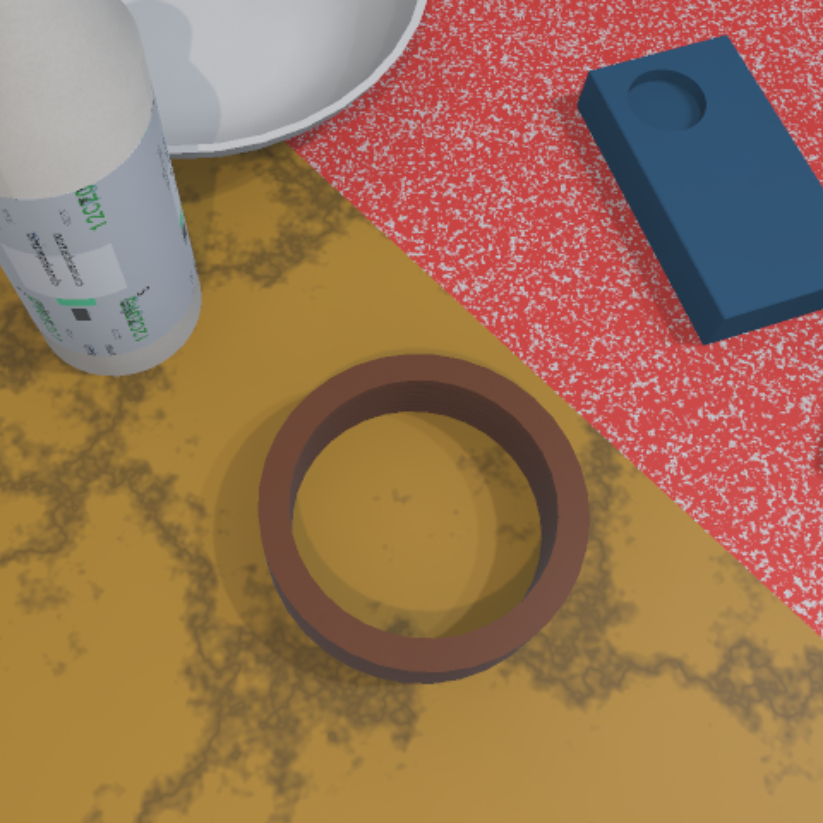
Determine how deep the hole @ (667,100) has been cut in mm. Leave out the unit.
6
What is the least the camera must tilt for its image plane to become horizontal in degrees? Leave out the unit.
23
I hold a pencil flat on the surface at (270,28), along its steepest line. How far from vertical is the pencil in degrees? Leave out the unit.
90
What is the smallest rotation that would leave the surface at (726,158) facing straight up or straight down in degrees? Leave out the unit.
0
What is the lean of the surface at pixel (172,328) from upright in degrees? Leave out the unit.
1
